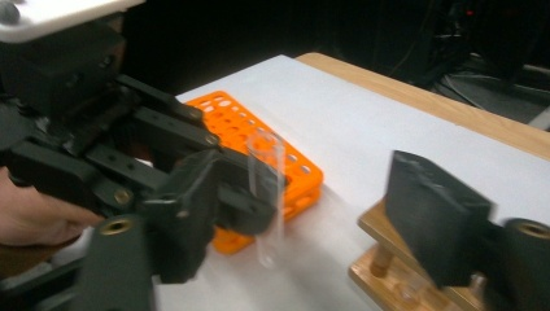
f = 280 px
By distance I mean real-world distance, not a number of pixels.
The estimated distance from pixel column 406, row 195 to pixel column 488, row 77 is eighty-four inches.
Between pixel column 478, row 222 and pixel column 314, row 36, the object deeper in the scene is pixel column 314, row 36.
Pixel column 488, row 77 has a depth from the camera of sixty-eight inches.
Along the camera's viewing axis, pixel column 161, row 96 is seven inches out.
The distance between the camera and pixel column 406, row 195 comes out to three inches.
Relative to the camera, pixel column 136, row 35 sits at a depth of thirty-eight inches.
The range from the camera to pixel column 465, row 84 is sixty-six inches.
